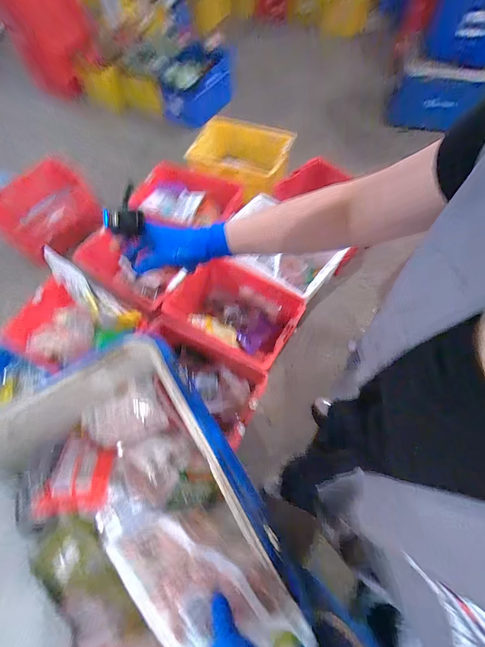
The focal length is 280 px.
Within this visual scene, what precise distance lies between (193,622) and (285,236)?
0.536 meters

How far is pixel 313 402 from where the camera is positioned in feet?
4.472

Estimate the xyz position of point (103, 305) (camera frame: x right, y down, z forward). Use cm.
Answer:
(-34.1, -4.4, 68.7)

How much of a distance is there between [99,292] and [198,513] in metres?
0.571

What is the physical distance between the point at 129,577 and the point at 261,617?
21.3 centimetres

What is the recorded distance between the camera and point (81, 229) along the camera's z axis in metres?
1.901

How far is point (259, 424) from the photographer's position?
129.6 cm

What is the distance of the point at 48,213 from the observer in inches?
70.09

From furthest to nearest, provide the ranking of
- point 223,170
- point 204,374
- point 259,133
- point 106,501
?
point 259,133 > point 223,170 > point 204,374 > point 106,501

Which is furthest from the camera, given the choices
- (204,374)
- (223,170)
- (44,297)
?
(223,170)

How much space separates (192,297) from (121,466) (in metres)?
0.971

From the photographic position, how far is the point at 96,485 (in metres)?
0.625

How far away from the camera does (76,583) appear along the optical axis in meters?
0.554

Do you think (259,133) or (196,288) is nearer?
(196,288)

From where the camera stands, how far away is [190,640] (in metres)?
0.310

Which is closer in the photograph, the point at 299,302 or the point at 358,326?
the point at 299,302

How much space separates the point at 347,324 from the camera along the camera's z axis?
1616mm

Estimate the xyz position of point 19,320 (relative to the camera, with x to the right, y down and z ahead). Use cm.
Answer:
(-113.2, -1.6, 142.3)

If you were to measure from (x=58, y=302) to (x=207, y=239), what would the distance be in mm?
1375

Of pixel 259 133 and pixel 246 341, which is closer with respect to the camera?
pixel 246 341

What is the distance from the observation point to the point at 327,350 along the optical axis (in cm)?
151.9

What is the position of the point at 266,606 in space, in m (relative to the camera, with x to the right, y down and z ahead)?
(0.032, 0.377, 0.358)

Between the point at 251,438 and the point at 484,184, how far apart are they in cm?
125.3
